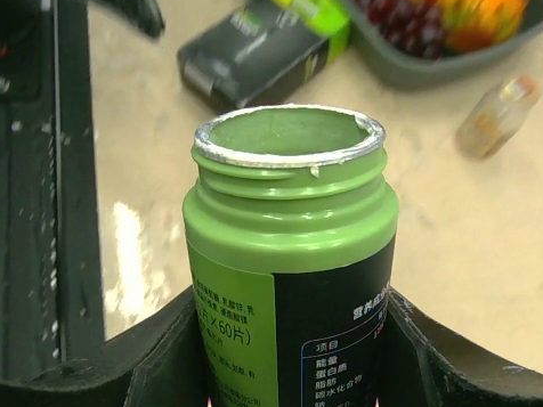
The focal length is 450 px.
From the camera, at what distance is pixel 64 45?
21.40 inches

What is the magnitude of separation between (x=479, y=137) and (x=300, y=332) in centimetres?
44.8

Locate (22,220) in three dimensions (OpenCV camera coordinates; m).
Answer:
(-0.240, 0.017, 0.444)

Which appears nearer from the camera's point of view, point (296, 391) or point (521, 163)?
point (296, 391)

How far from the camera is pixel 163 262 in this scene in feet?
1.434

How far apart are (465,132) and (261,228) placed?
18.30 inches

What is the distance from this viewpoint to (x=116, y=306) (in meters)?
0.417

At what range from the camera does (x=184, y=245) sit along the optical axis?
445mm

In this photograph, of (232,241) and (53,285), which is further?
(53,285)

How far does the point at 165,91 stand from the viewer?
522 millimetres

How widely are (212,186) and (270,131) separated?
3.1 cm

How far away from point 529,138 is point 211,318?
539 millimetres

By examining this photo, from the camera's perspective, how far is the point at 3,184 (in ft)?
1.506

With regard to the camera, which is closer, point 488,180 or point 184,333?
point 184,333

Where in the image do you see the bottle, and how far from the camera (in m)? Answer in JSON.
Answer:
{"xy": [290, 298], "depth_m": 0.088}

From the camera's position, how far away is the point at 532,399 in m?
0.044

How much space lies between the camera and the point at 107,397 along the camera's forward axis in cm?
6.1

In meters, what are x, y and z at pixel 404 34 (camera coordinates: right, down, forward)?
(0.150, -0.190, 0.509)
